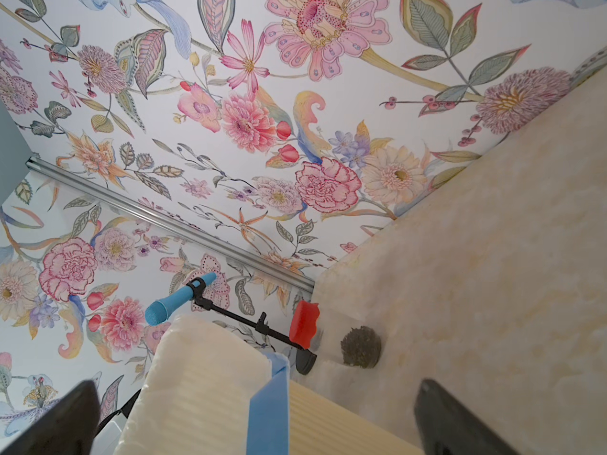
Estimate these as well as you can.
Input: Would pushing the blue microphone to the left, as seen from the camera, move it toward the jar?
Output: no
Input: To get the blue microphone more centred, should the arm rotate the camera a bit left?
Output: yes
